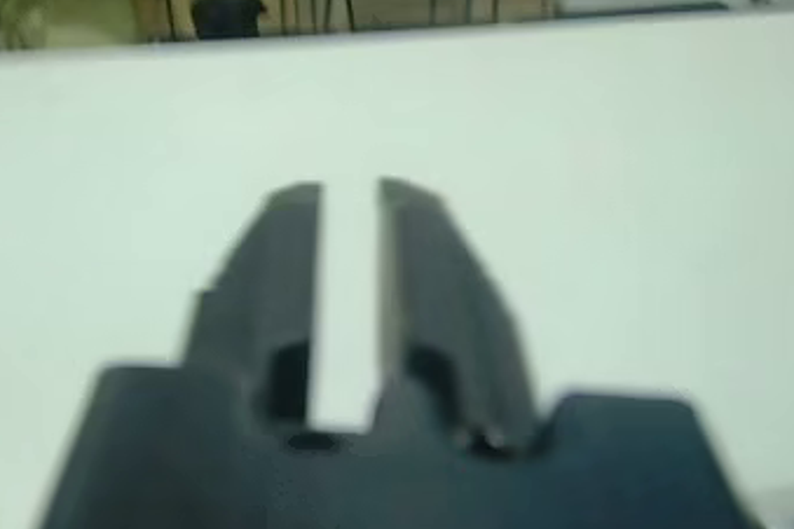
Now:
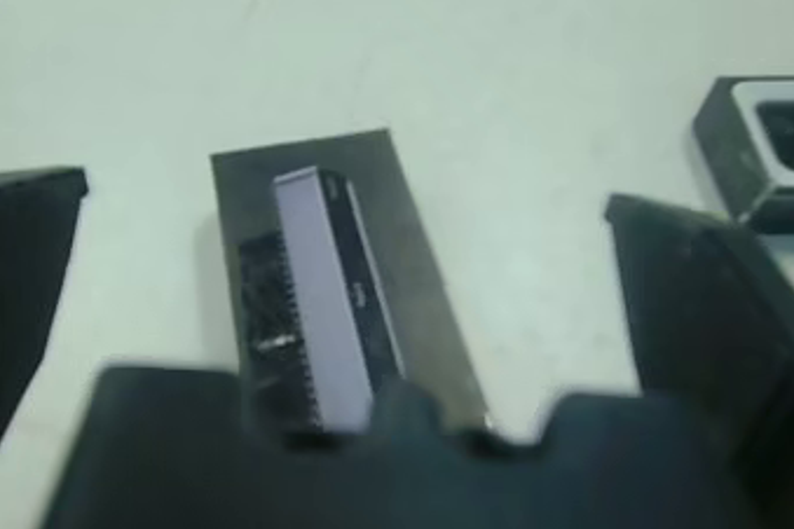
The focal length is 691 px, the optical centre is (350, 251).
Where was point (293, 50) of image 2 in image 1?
hidden
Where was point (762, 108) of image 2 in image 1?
out of view
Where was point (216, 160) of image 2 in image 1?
out of view
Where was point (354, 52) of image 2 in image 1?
hidden
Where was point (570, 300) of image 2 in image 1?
out of view
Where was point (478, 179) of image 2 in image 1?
out of view
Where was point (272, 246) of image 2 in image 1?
out of view
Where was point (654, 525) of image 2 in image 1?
on the gripper
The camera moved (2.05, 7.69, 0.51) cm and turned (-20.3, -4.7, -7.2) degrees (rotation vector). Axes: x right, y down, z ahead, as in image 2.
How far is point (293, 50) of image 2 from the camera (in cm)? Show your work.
In image 1: hidden, so can't triangulate
Estimated depth: about 25.8 cm
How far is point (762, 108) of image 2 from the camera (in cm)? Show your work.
In image 1: out of view, so can't triangulate
Estimated depth: about 21.3 cm
